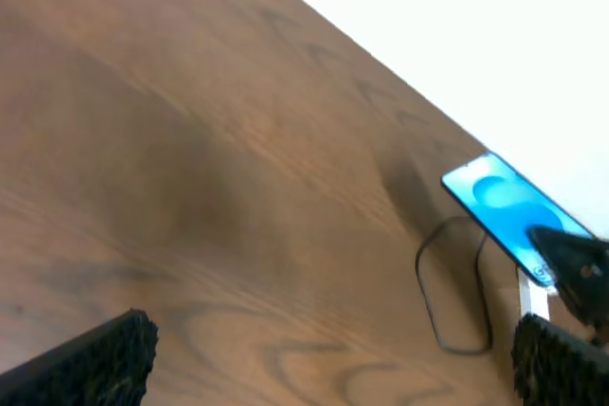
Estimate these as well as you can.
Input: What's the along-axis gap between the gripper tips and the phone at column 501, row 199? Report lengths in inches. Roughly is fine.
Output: 11
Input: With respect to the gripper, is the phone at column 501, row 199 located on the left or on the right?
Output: right
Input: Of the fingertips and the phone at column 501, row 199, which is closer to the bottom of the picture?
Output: the fingertips
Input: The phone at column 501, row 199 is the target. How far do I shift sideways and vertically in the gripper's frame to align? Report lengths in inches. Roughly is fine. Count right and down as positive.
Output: 7, 4
